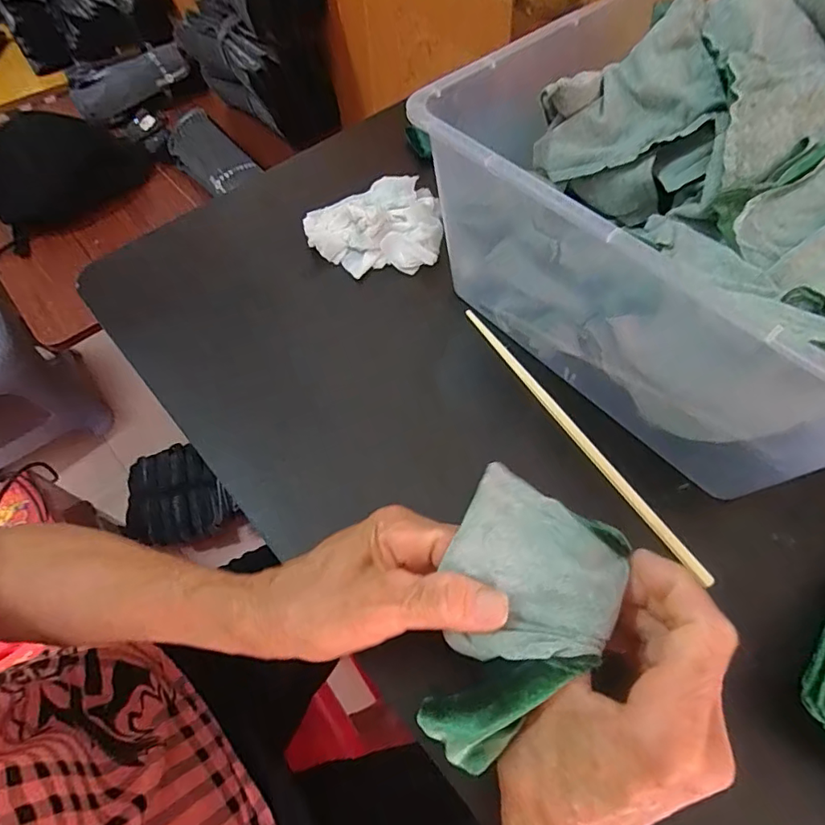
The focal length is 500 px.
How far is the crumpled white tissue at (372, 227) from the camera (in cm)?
41.4
